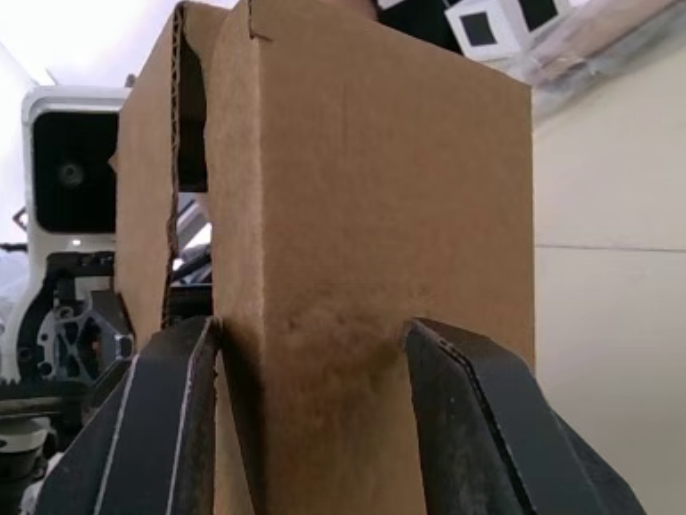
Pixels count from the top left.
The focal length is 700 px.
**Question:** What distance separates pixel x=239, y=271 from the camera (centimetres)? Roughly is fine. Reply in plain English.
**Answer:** Looks like 10 centimetres.

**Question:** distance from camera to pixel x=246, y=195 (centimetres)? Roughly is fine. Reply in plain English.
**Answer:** Around 10 centimetres.

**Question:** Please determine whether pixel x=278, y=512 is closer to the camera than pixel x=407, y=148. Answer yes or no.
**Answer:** yes

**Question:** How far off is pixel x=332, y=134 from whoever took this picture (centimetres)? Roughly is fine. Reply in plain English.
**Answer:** Estimated at 10 centimetres.

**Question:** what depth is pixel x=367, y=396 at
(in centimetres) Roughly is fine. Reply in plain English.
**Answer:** It's roughly 10 centimetres from the lens.

